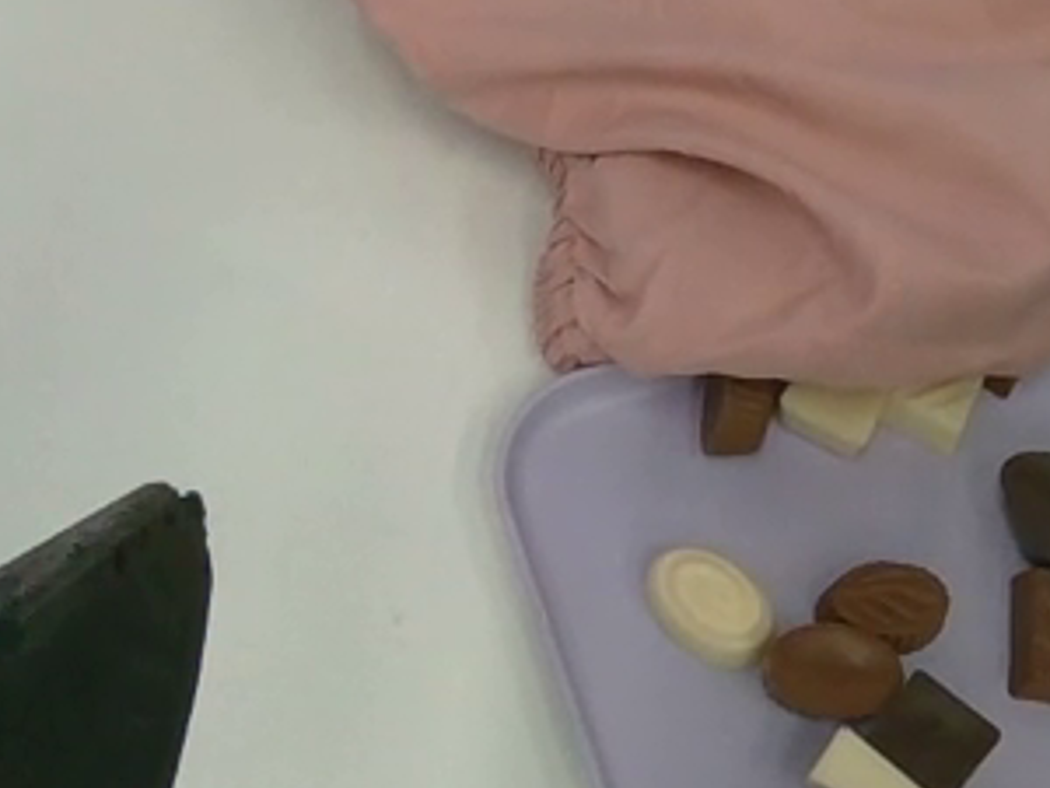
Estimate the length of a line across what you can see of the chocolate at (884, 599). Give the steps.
Actual size ≈ 3.1 cm
Endpoints: (838, 580), (944, 624)
Apparent size = √((944 - 838)² + (624 - 580)²) = 115 px
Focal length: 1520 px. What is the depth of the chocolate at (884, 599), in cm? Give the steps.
Depth = focal length × actual size / apparent size = 1520 × 3.1 / 115 = 41.0 cm
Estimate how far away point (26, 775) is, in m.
0.104
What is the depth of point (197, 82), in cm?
48.9
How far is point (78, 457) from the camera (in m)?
0.423
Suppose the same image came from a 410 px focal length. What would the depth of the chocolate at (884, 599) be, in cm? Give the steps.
Depth = focal length × actual size / apparent size = 410 × 3.1 / 115 = 11.1 cm
